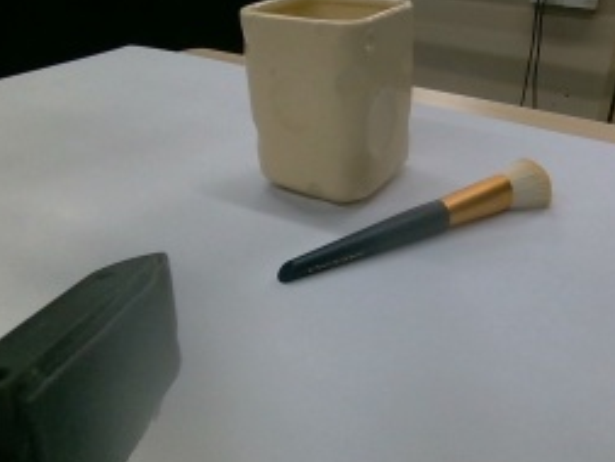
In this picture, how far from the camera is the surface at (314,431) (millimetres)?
194 millimetres

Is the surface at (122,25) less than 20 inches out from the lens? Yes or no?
no

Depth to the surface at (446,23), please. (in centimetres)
149.8 centimetres

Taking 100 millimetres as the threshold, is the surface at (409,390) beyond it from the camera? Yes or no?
yes

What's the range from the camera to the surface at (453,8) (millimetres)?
1465 millimetres

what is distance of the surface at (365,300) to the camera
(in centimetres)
25.1 centimetres

